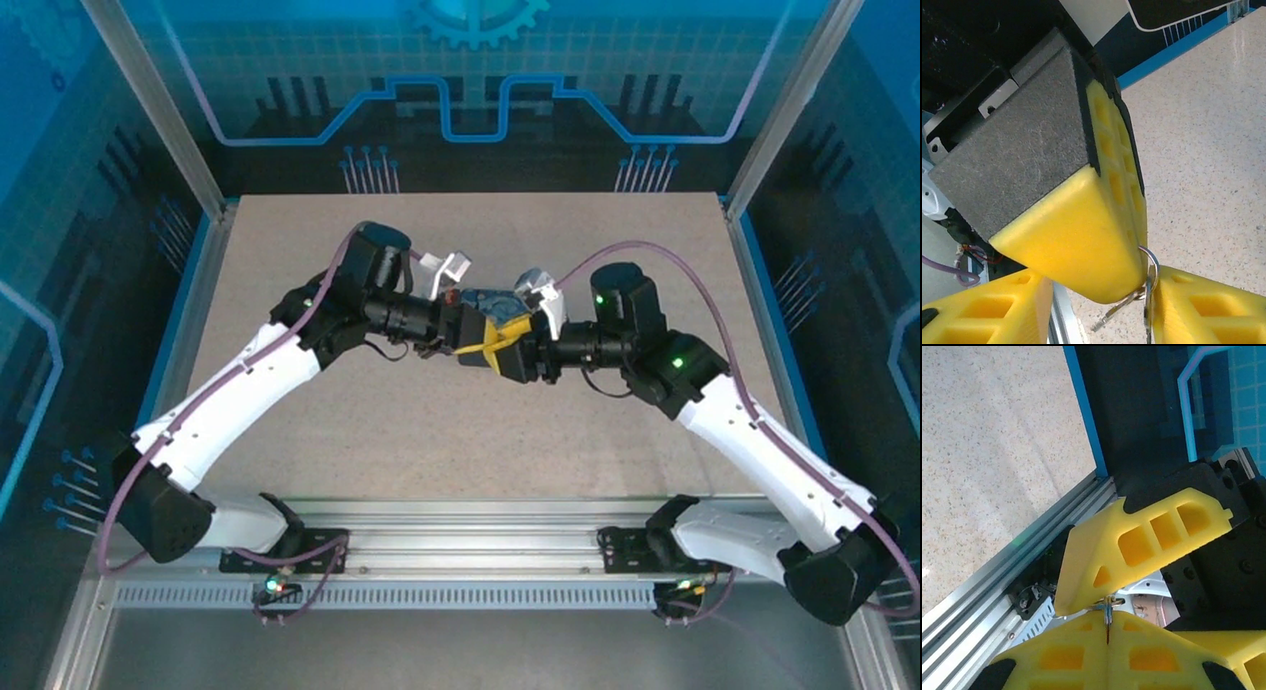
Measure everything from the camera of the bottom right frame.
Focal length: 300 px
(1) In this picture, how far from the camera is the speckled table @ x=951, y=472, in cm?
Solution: I'd say 38.2 centimetres.
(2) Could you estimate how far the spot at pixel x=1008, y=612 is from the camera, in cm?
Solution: It's roughly 45.9 centimetres from the lens.
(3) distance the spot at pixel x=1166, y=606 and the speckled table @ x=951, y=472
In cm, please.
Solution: 63.1 centimetres or so.
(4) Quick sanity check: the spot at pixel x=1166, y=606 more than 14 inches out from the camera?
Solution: yes
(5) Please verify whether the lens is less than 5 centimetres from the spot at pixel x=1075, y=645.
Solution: no
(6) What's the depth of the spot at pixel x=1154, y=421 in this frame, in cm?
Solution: I'd say 64.6 centimetres.
